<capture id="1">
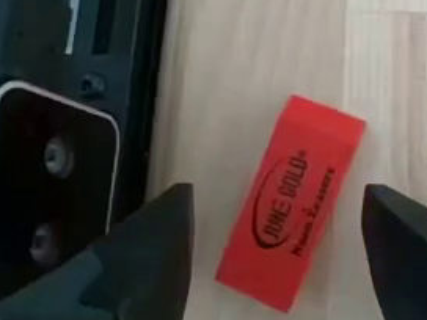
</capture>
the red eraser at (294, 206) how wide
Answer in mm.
approximately 20 millimetres
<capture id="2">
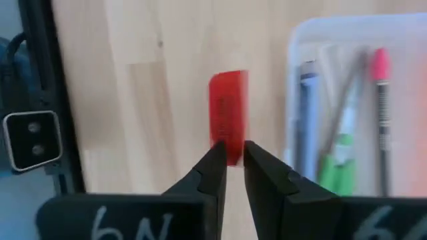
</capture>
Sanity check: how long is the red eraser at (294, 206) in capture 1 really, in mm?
approximately 50 millimetres
